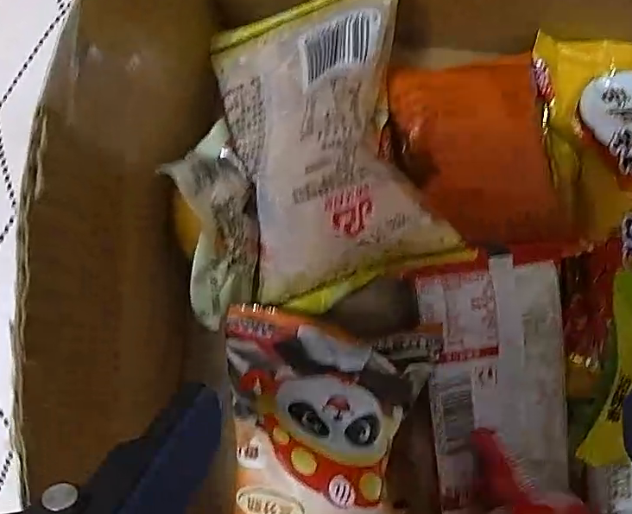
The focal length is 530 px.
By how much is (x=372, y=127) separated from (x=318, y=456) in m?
0.113

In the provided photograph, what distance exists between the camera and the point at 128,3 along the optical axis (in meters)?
0.143

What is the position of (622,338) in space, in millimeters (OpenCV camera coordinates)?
(106, 30, 162)

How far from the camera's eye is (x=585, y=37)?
0.649ft

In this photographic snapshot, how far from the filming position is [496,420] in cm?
18.1

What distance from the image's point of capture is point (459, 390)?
0.594 ft

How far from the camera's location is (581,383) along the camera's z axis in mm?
181

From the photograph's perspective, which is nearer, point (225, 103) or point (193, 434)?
point (193, 434)

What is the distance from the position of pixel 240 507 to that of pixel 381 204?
0.124 meters

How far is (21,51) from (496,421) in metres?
0.285

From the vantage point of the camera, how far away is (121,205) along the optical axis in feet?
0.512

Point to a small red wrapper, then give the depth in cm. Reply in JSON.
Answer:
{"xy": [520, 496], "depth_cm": 17.6}

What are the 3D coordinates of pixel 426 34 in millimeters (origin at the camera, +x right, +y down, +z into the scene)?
(46, -98, 216)

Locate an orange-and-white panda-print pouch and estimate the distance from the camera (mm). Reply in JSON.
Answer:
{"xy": [321, 453], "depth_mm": 174}

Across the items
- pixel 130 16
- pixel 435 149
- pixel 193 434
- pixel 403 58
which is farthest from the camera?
pixel 403 58

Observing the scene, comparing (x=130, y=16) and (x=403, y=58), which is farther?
(x=403, y=58)

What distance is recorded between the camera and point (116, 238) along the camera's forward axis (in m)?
0.154

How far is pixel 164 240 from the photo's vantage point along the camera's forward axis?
18.6 centimetres

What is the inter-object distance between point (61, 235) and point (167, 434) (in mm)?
64
